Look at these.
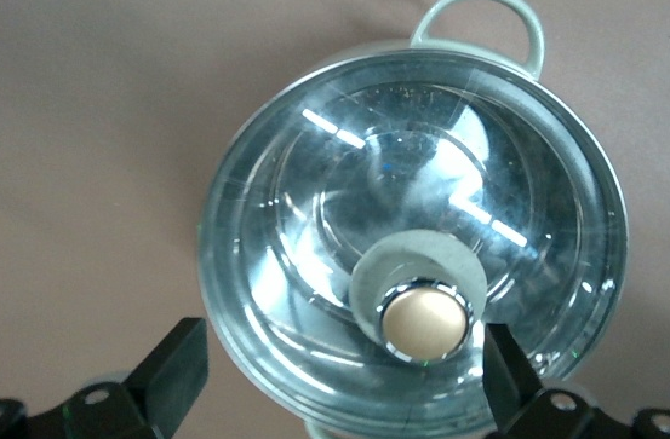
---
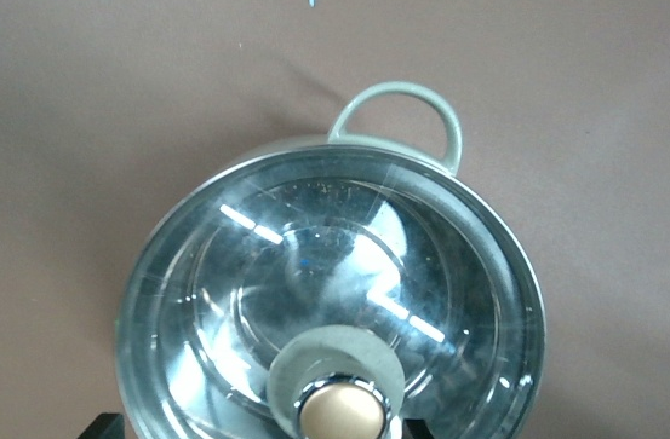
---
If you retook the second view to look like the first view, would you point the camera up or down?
down
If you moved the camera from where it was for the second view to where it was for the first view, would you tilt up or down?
down
